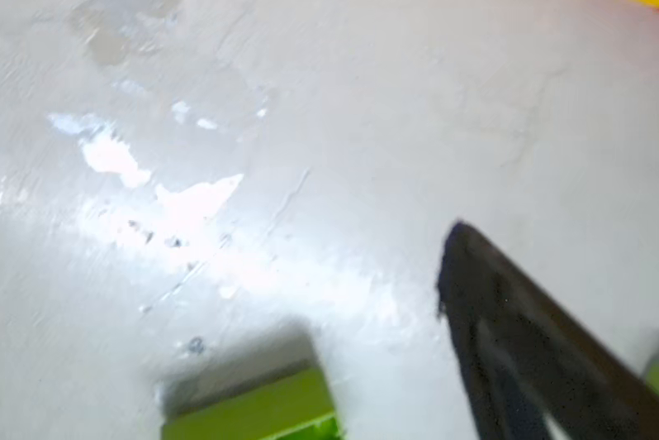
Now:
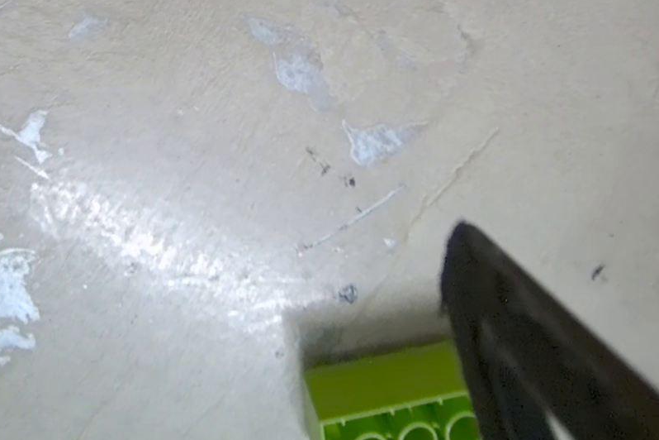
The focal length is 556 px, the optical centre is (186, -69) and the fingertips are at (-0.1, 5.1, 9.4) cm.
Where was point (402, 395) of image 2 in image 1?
[267, 428]
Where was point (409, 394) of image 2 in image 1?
[273, 426]
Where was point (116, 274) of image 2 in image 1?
out of view
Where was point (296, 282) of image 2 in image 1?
[143, 343]
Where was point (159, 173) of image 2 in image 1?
out of view
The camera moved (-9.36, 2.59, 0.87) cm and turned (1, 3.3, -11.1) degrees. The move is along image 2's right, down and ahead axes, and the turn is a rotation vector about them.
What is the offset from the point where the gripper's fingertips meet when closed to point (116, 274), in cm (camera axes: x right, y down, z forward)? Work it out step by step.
In image 1: out of view, so can't triangulate
Estimated depth ≈ 18.8 cm
Right of the camera ≈ -2.3 cm
Down from the camera ≈ 10.8 cm
From the fingertips = (right, down, depth) - fingertips = (-2.3, 10.8, 18.8) - (-0.1, 5.1, 9.4) = (-2.2, 5.7, 9.4) cm
Would the fingertips close on that exact spot? no
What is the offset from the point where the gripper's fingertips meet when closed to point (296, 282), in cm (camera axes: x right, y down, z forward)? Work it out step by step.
In image 1: (143, 343)
Lens distortion: small
Without the rotation = (143, 343) rotated by (-1, -3.3, 11.1) degrees = (28, 343)
Disparity in x = 28 - 296 = -268 px
Pixels from centre = 28 - 186 = -158 px
Depth = (focal length · move right - pixels from centre · move ahead) / disparity = (556 · (-9.36) - (-158) · 0.87) / (-268) = (-5204.16 - (-137.46)) / (-268) = -5066.7 / (-268) = 18.9 cm
Right of the camera ≈ 3.8 cm
Down from the camera ≈ 11.2 cm
From the fingertips = (right, down, depth) - fingertips = (3.8, 11.2, 18.9) - (-0.1, 5.1, 9.4) = (3.9, 6.1, 9.5) cm
Would the fingertips close on that exact spot? no
